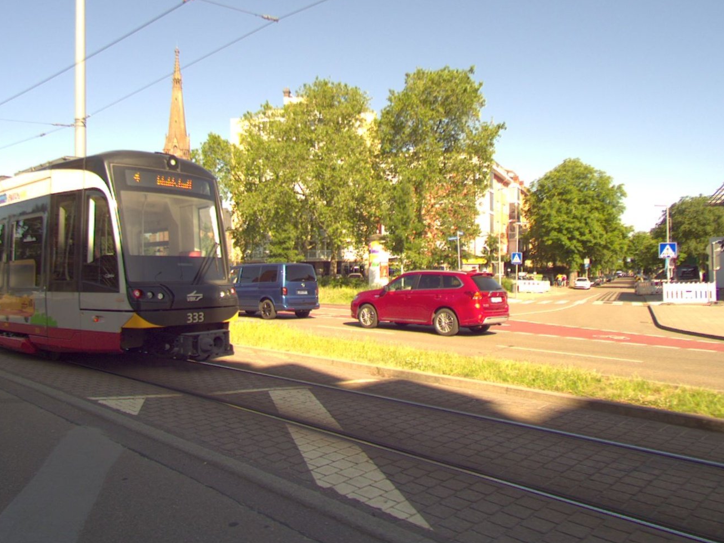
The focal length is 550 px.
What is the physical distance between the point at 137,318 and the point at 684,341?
1209cm

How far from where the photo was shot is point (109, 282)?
7.60m

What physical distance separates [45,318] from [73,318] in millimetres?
907

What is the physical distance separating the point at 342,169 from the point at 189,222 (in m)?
36.7

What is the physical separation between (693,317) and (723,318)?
87 cm

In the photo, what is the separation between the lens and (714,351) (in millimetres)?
11605

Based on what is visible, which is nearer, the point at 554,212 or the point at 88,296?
the point at 88,296

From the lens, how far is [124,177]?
25.0 ft

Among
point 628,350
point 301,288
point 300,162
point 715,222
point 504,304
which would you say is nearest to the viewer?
point 628,350

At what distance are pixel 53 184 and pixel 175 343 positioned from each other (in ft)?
10.3

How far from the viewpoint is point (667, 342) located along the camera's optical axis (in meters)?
13.1

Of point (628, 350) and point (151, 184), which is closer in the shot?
point (151, 184)

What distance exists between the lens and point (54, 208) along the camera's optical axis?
851 centimetres

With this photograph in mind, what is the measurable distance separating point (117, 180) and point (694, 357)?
10.2 m

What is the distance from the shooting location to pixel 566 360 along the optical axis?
940 centimetres

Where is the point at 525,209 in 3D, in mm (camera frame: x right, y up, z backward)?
(23433, 8668, -81514)

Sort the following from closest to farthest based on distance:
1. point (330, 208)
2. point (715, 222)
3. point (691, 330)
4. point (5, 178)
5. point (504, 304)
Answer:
point (5, 178), point (504, 304), point (691, 330), point (330, 208), point (715, 222)

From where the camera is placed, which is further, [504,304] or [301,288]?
[301,288]

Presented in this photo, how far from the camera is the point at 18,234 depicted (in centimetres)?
937

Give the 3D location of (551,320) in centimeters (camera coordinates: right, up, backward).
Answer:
(639, -161, -1926)

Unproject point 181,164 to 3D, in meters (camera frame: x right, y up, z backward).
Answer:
(-2.71, 1.56, -8.14)

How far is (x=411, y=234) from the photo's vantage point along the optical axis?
31.5m

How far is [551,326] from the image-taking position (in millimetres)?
16872
